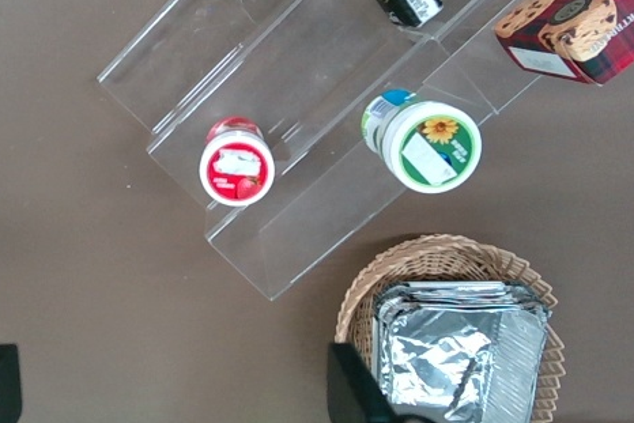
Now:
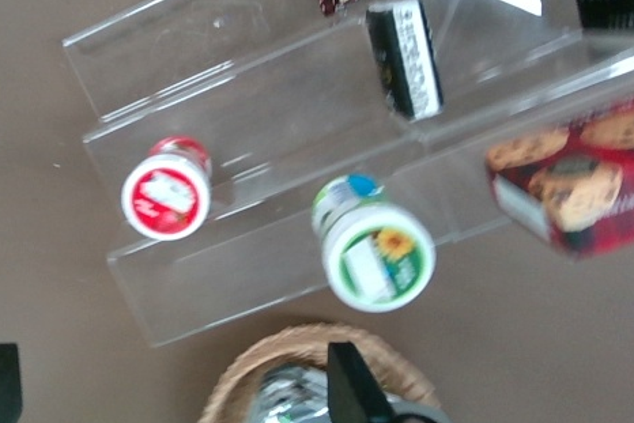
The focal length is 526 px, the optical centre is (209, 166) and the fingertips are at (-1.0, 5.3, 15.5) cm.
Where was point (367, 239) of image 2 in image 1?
[417, 133]
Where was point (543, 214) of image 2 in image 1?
[559, 54]
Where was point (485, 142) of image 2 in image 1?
[492, 22]
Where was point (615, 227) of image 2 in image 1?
[625, 41]
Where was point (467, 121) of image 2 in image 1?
[467, 6]
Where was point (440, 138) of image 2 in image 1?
[448, 29]
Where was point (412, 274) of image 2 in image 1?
[466, 146]
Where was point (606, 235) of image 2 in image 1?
[619, 51]
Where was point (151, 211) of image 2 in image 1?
[229, 184]
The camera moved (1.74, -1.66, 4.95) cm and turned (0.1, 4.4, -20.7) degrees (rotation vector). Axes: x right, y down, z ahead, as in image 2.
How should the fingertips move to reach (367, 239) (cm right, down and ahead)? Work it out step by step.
In image 1: (417, 133)
Lens distortion: small
Corrected for the turn = (417, 133) rotated by (-0.1, -4.4, 20.7) degrees = (371, 201)
Disparity in y = 201 - 239 = -38 px
Pixels from centre = 201 - 166 = 35 px
Depth = (focal length × move down - pixels from centre × move ahead) / disparity = (526 × (-1.66) - 35 × 4.95) / (-38) = (-873.16 - 173.25) / (-38) = -1046.41 / (-38) = 27.5 cm
Right of the camera = (x - centre x) × depth / focal length = (367 - 209) × 27.5 / 526 = 8.3 cm
Down from the camera = (y - centre y) × depth / focal length = (239 - 166) × 27.5 / 526 = 3.8 cm
Offset = (right, down, depth) - fingertips = (8.3, 3.8, 27.5) - (-1.0, 5.3, 15.5) = (9.3, -1.5, 12.0) cm
Would closing now pinch that exact spot? no
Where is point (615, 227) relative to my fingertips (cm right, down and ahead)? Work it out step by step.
In image 1: (625, 41)
Lens distortion: small
Corrected for the turn = (625, 41) rotated by (-0.1, -4.4, 20.7) degrees = (579, 188)
Disparity in y = 188 - 227 = -39 px
Pixels from centre = 188 - 166 = 22 px
Depth = (focal length × move down - pixels from centre × move ahead) / disparity = (526 × (-1.66) - 22 × 4.95) / (-39) = (-873.16 - 108.9) / (-39) = -982.06 / (-39) = 25.2 cm
Right of the camera ≈ 19.7 cm
Down from the camera ≈ 3.0 cm
Offset = (right, down, depth) - fingertips = (19.7, 3.0, 25.2) - (-1.0, 5.3, 15.5) = (20.7, -2.3, 9.7) cm
Would closing now pinch that exact spot? no
